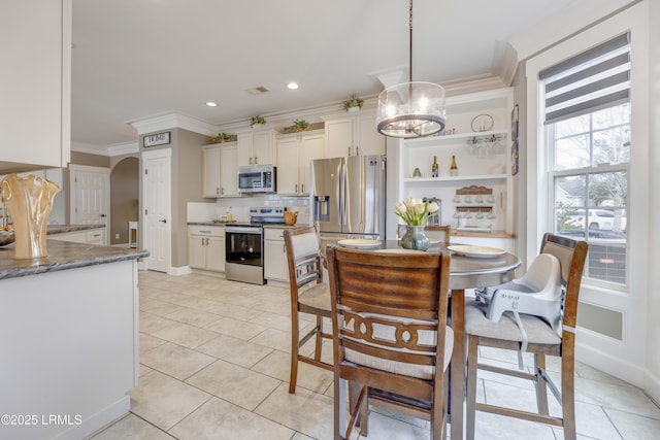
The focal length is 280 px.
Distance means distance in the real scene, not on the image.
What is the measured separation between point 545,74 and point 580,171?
88 centimetres

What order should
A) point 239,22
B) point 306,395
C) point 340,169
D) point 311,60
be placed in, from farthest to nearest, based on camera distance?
point 340,169, point 311,60, point 239,22, point 306,395

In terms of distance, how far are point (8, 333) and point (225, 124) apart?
4.50m

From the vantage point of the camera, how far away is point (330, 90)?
3611mm

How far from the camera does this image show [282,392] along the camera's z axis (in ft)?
5.59

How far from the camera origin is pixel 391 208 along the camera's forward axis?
132 inches

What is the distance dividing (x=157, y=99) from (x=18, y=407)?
389 centimetres

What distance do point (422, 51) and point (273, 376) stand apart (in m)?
3.09

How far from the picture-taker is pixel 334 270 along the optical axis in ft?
3.39

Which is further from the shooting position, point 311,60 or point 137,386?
point 311,60

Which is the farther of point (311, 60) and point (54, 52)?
point (311, 60)

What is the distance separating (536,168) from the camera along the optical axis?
237 centimetres

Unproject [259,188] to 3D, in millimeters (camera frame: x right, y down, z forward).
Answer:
(-1107, -501, 4414)

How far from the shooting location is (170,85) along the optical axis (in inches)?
138

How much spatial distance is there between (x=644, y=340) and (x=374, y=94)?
3342mm

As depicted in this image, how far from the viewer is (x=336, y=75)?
3.23m

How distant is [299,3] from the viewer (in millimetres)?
2117

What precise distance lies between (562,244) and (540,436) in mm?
943

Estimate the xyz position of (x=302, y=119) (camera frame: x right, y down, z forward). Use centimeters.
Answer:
(-42, -156, 436)

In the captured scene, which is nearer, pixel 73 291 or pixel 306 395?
pixel 73 291

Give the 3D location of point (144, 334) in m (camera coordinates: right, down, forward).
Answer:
(-1.64, 1.02, 2.50)

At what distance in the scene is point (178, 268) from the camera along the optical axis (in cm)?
466

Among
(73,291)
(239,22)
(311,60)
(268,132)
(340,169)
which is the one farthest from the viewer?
(268,132)
